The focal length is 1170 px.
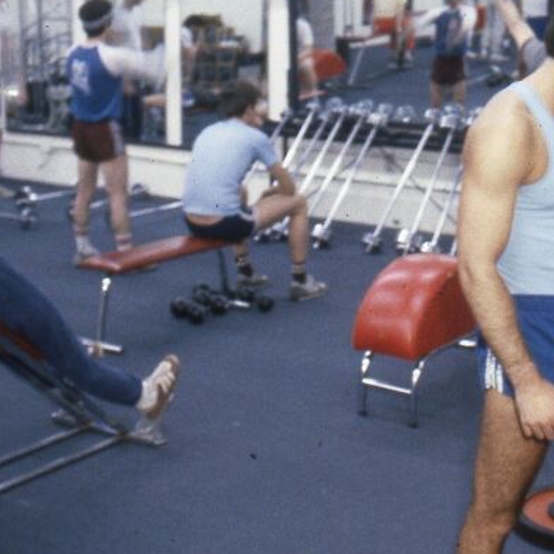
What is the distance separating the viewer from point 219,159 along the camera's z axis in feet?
19.4

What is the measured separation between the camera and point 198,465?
14.1ft

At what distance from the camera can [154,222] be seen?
28.1ft

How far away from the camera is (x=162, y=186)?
9361 mm

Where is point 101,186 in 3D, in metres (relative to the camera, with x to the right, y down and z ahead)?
(-1.43, -0.74, 9.54)

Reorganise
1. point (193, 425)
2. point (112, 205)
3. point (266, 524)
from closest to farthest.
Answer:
point (266, 524)
point (193, 425)
point (112, 205)

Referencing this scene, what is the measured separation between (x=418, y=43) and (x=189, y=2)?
3.22m

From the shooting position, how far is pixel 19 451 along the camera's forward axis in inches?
171

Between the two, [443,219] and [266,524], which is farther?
[443,219]

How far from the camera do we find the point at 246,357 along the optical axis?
219 inches

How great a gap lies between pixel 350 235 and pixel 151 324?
97.8 inches

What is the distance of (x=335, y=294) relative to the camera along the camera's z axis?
21.9 feet

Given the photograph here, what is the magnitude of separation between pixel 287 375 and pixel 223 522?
151cm

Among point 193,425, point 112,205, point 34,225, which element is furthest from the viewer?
point 34,225

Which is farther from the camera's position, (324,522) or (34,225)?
(34,225)

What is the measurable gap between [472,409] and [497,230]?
2728 millimetres

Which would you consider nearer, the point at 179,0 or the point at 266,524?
the point at 266,524

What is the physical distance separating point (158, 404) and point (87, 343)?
52.2 inches

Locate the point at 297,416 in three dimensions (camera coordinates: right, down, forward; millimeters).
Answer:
(84, 572, 4809)

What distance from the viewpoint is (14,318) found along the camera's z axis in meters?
4.04

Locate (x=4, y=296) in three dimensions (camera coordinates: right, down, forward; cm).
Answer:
(-94, 7, 402)

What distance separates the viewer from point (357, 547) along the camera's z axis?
3.70 m

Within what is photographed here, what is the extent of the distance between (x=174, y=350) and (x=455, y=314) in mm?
1505
